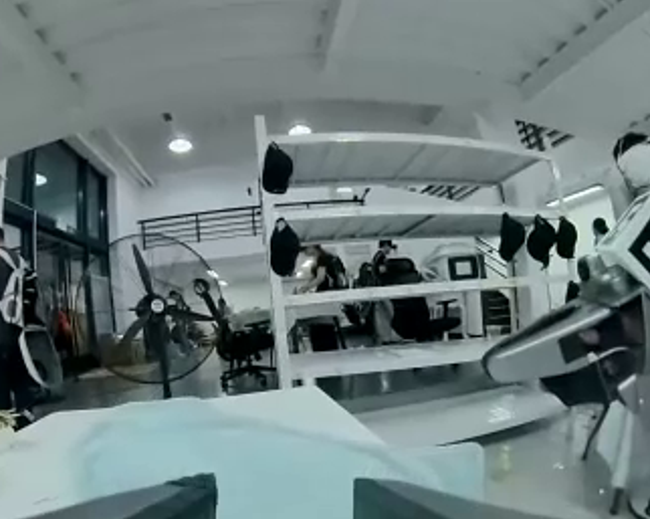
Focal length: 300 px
The scene depth at the surface at (198, 447) is thirty-seven centimetres.
Behind the surface at (281, 364), at a greater camera distance, sits the surface at (360, 79), by one hundred two centimetres.
The surface at (548, 465) lies at roughly one hundred twenty-three centimetres from the camera.
The scene depth at the surface at (463, 350) is one hundred sixty-nine centimetres.
